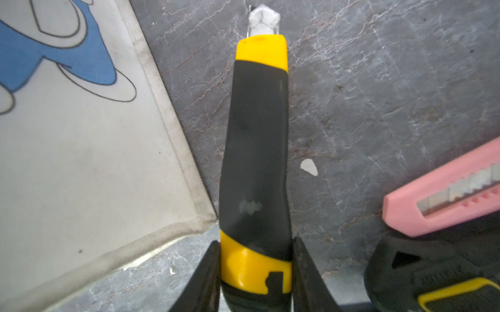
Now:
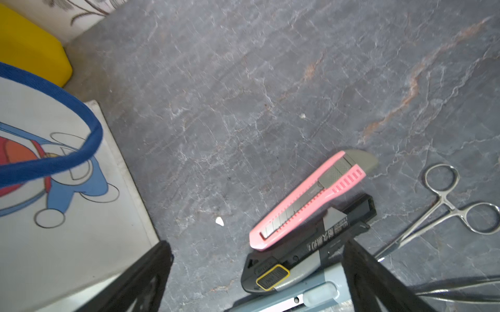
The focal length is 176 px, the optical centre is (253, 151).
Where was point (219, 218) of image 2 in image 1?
[308, 161]
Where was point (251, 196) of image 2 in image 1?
[390, 129]
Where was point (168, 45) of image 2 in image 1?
out of view
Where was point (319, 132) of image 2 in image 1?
out of view
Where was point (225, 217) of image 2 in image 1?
[323, 161]
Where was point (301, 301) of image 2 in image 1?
out of view
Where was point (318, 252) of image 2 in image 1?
out of view
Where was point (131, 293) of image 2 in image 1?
on the gripper
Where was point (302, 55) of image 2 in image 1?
out of view
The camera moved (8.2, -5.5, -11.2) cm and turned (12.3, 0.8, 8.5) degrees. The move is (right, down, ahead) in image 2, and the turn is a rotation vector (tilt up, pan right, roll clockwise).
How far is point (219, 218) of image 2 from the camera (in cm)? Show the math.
Match in image 1: (308, 161)
Lens distortion: small
Corrected for the turn = (308, 161) rotated by (-12.3, -0.8, -8.5) degrees = (311, 191)
Shift in x = 311 − 219 = 92 px
Pixels from centre = 311 − 253 = 58 px
Depth = (focal length × move right − pixels from centre × move ahead) / shift = (176 × 8.2 − 58 × (-11.2)) / 92 = (1443.2 − (-649.6)) / 92 = 2092.8 / 92 = 22.7 cm
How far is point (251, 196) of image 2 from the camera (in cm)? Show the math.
Match in image 1: (390, 129)
Lens distortion: small
Corrected for the turn = (390, 129) rotated by (-12.3, -0.8, -8.5) degrees = (382, 147)
Shift in x = 382 − 251 = 131 px
Pixels from centre = 382 − 253 = 129 px
Depth = (focal length × move right − pixels from centre × move ahead) / shift = (176 × 8.2 − 129 × (-11.2)) / 131 = (1443.2 − (-1444.8)) / 131 = 2888 / 131 = 22.0 cm
